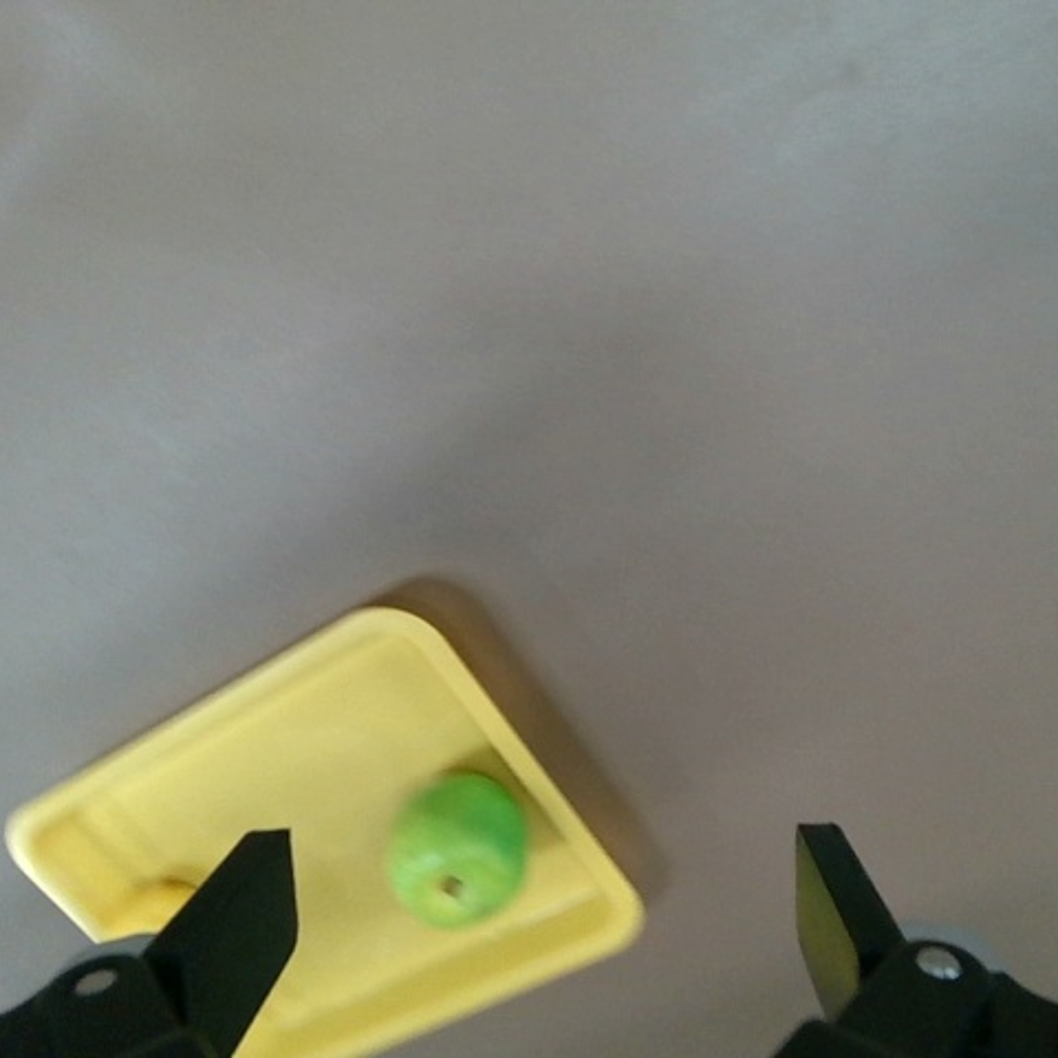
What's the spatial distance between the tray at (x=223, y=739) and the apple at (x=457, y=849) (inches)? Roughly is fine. Roughly 7 in in a straight line.
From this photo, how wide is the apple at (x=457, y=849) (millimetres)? Best guess: 81 mm.
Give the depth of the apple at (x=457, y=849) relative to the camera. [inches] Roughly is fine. Maybe 18 in.
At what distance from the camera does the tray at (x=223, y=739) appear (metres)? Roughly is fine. Roughly 0.52 m from the viewpoint.
